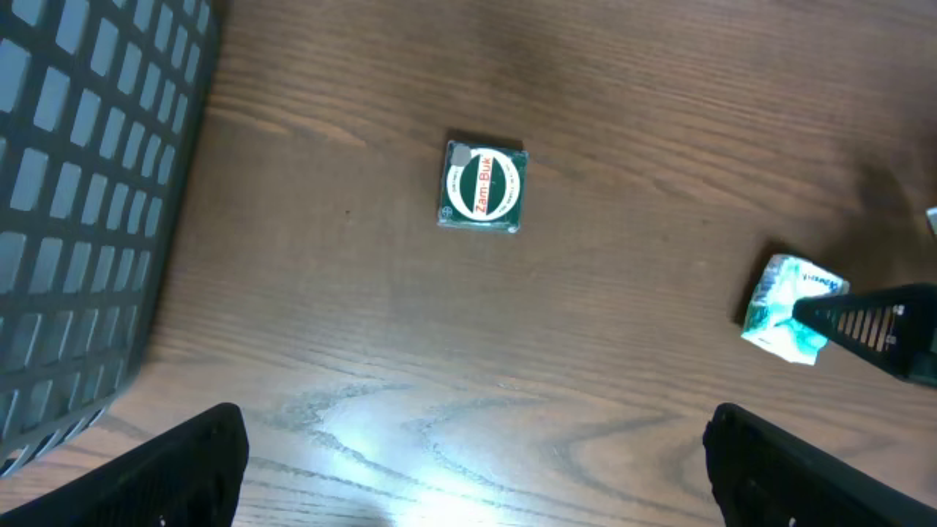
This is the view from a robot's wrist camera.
Of the small green Zam-Buk box at (486, 169) and the teal packet at (795, 280), the fingers are closer to the small green Zam-Buk box.
